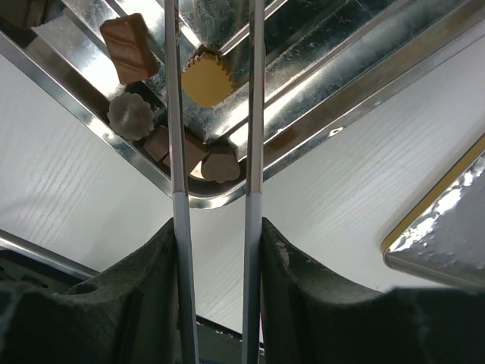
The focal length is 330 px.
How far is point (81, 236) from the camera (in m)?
0.284
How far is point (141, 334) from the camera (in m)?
0.069
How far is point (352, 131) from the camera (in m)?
0.227
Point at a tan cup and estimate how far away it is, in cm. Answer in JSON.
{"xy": [208, 79], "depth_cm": 18.7}
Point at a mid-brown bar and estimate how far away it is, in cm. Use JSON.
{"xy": [130, 57], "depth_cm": 18.1}
